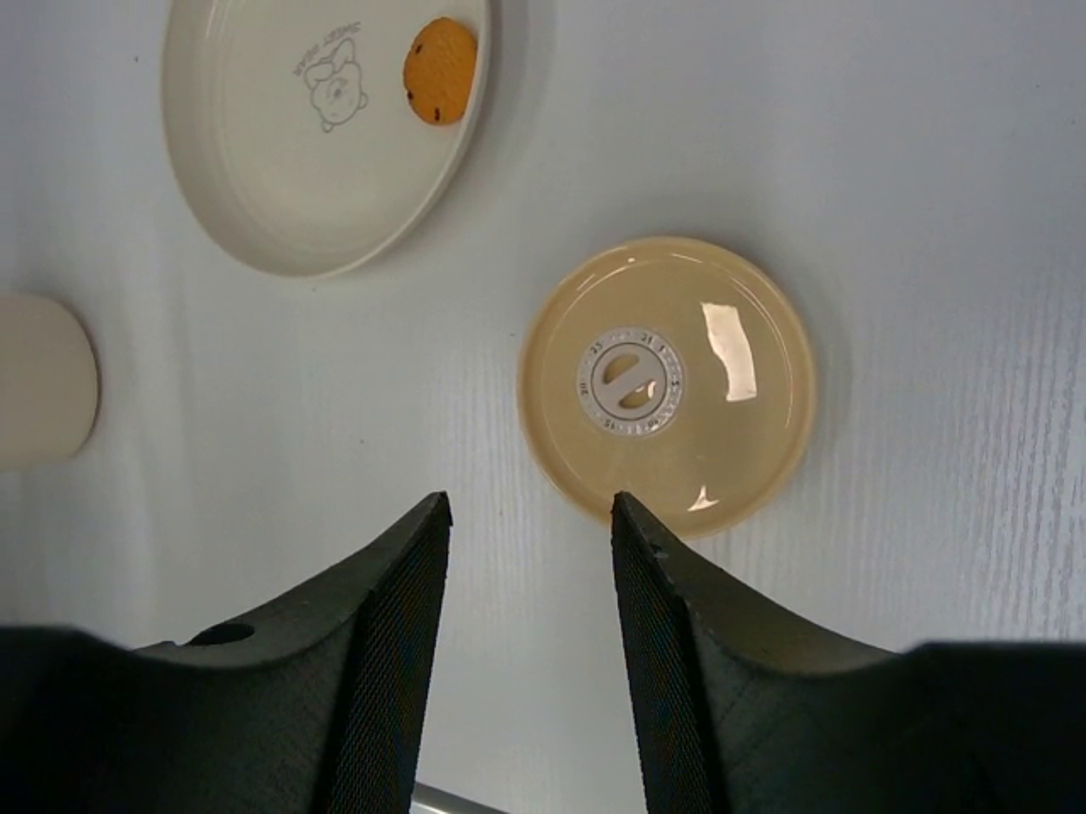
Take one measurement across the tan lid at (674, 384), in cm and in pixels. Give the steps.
Physical span ≈ 11.4 cm
Edge pixels: (521, 356), (813, 410)
Apparent span = √((813 - 521)² + (410 - 356)²) = 297 px
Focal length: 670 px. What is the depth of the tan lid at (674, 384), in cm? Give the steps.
Distance from the camera = focal length × physical span / apparent span = 670 × 11.4 / 297 = 25.7 cm
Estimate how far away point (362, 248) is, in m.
0.310
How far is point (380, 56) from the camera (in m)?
0.307
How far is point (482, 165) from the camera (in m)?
0.293
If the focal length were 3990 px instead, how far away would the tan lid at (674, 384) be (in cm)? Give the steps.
Distance from the camera = focal length × physical span / apparent span = 3990 × 11.4 / 297 = 153.2 cm
